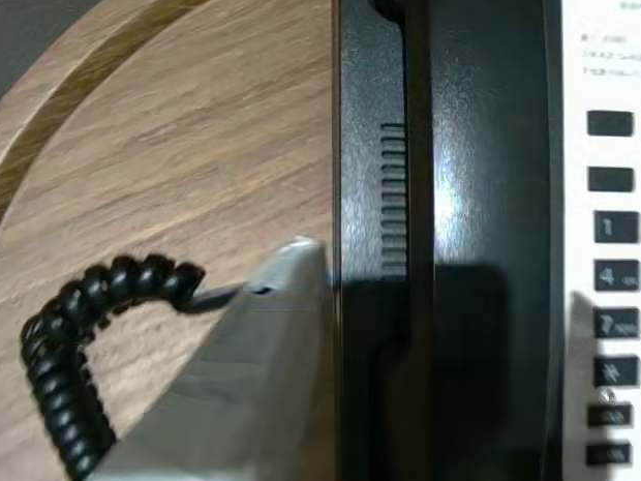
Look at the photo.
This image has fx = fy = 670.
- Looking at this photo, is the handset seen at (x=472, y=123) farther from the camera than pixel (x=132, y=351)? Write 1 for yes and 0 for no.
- 0
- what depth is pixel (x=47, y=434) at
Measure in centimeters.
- 23.5cm
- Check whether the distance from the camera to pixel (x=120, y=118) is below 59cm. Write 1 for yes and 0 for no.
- 1
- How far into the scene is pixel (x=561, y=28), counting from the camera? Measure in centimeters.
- 21.1cm
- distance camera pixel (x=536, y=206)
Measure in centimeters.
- 18.1cm
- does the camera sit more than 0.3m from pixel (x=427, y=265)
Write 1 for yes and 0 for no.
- 0
